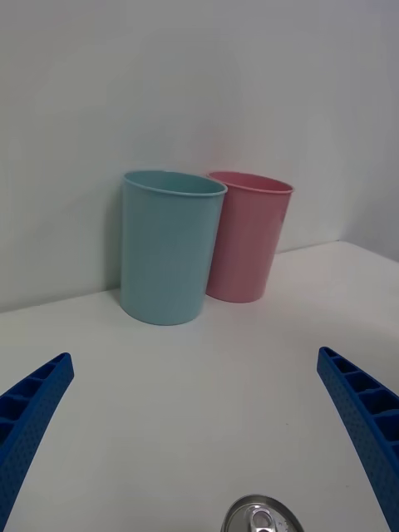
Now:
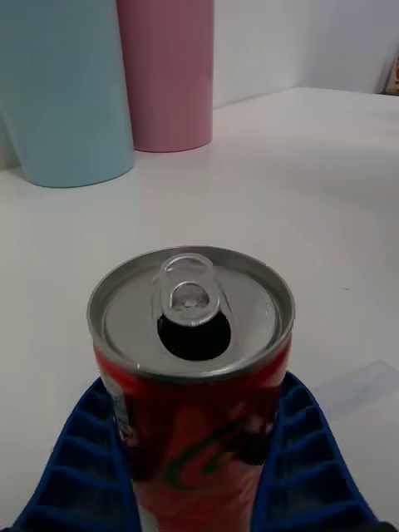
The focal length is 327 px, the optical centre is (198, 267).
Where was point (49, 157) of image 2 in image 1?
[146, 301]
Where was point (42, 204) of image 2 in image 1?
[134, 336]
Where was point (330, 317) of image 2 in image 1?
[332, 511]
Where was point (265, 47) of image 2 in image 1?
[320, 212]
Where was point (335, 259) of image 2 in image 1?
[344, 454]
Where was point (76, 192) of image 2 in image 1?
[158, 329]
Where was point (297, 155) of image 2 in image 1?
[330, 329]
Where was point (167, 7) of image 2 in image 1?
[254, 214]
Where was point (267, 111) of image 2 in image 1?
[312, 267]
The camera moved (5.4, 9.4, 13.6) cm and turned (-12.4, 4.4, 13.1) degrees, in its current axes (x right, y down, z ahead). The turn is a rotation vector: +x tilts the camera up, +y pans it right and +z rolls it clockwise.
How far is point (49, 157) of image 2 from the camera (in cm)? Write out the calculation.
Match in image 1: (146, 301)
Lens distortion: small
Without the rotation = (146, 301) rotated by (12.4, -4.4, -13.1) degrees = (121, 244)
Shift in y = 244 - 157 = 87 px
Pixels from centre = 244 - 267 = -23 px
Depth = (focal length · move down - pixels from centre · move ahead) / shift = (327 · 9.4 - (-23) · 13.6) / 87 = (3073.8 - (-312.8)) / 87 = 3386.6 / 87 = 38.9 cm
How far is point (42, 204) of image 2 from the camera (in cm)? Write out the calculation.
Match in image 1: (134, 336)
Lens distortion: small
Without the rotation = (134, 336) rotated by (12.4, -4.4, -13.1) degrees = (119, 281)
Shift in x = 119 - 42 = 77 px
Pixels from centre = 119 - 198 = -79 px
Depth = (focal length · move right - pixels from centre · move ahead) / shift = (327 · 5.4 - (-79) · 13.6) / 77 = (1765.8 - (-1074.4)) / 77 = 2840.2 / 77 = 36.9 cm
